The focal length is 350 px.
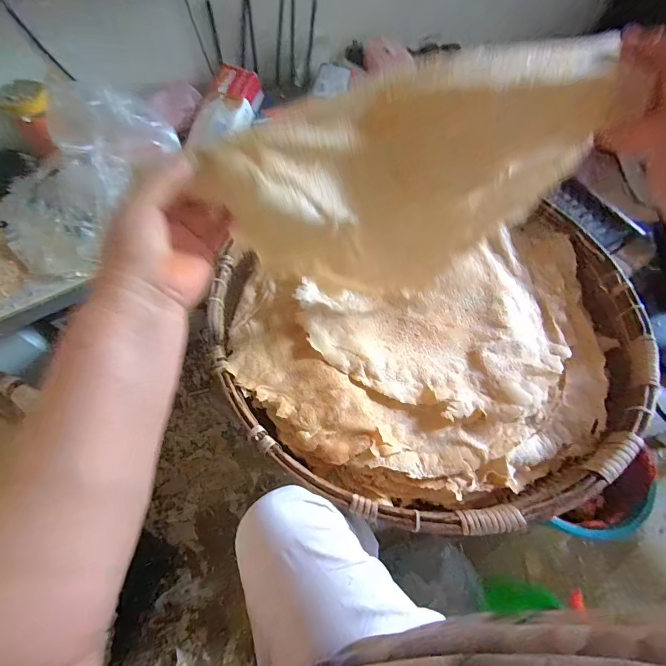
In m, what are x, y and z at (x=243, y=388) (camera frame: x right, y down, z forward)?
(-0.142, 0.089, 0.563)

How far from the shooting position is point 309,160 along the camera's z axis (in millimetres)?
284

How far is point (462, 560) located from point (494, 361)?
1.511ft

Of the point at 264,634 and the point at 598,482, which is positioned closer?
the point at 264,634

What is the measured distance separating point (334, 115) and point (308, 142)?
1.21 inches

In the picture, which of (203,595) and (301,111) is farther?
(203,595)

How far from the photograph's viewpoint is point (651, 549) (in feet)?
2.567

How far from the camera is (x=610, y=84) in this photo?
26.9 centimetres

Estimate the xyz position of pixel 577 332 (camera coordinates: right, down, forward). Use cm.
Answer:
(43.5, -0.1, 62.7)

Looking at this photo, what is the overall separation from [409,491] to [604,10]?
171.5 centimetres

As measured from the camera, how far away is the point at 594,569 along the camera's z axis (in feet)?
2.455

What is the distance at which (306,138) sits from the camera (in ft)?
0.901

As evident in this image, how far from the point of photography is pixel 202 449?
0.894m

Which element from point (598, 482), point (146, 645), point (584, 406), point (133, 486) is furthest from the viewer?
point (146, 645)

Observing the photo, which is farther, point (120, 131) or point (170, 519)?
point (170, 519)

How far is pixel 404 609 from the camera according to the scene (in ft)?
1.329

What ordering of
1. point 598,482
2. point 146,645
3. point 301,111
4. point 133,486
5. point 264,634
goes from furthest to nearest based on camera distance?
point 146,645 > point 598,482 > point 264,634 > point 301,111 > point 133,486

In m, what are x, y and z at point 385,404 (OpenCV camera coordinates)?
(0.083, 0.113, 0.559)

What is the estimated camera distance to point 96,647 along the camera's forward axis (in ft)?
0.668

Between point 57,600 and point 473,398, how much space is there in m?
0.518

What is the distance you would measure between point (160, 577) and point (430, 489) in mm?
653

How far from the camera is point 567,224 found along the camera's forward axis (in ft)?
2.253

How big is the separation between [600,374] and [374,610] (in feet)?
1.593
